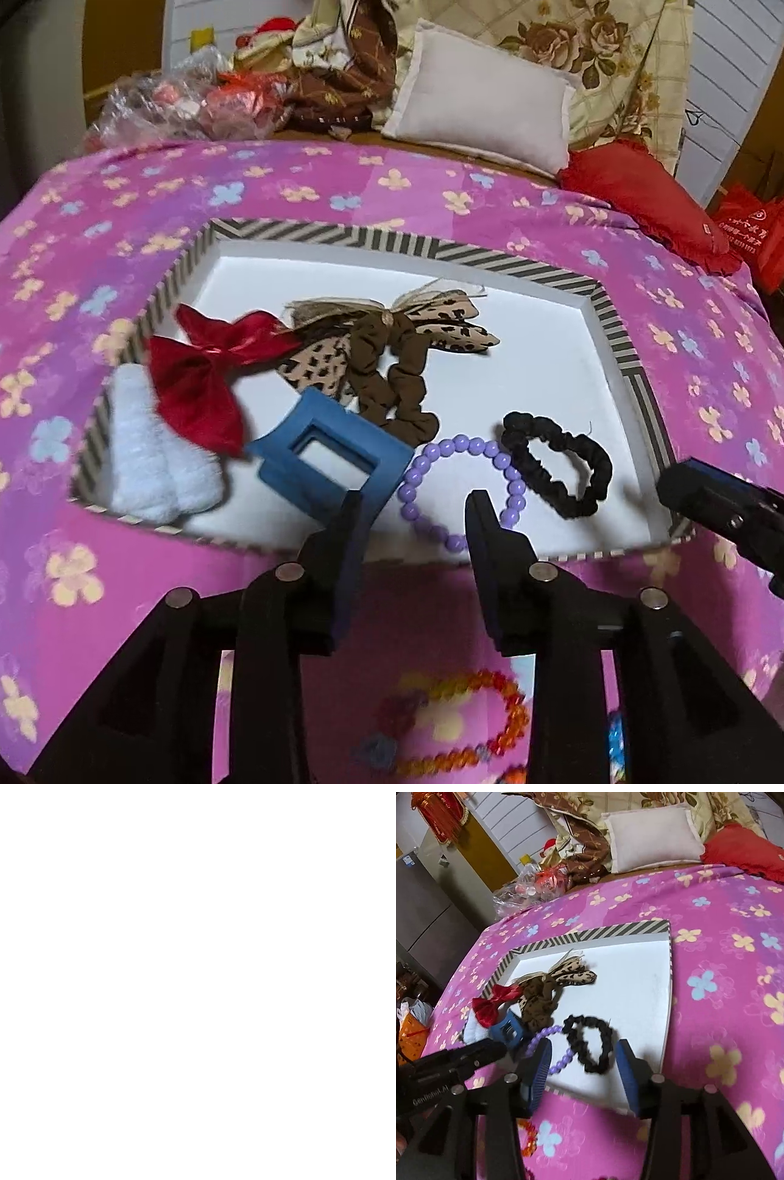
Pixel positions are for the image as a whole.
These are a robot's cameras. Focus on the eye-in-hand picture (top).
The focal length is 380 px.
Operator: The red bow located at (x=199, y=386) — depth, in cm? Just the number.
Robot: 16.7
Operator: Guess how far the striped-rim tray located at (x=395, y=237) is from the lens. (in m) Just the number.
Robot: 0.267
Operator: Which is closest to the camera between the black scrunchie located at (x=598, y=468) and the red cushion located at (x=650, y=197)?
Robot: black scrunchie
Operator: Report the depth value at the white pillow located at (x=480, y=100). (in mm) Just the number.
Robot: 595
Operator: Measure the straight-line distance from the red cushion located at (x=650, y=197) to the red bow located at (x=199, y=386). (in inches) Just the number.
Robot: 30.3
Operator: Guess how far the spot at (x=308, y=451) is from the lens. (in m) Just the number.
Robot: 0.187
